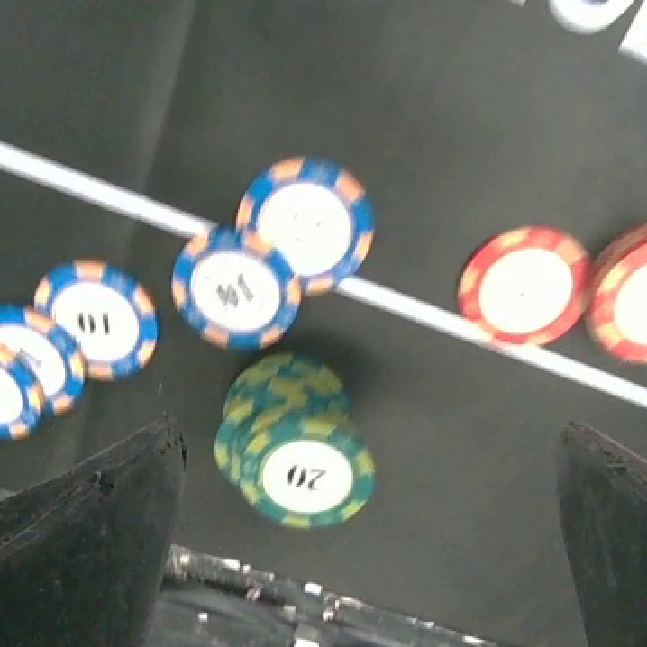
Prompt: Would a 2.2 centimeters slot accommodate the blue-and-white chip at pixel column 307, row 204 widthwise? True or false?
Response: false

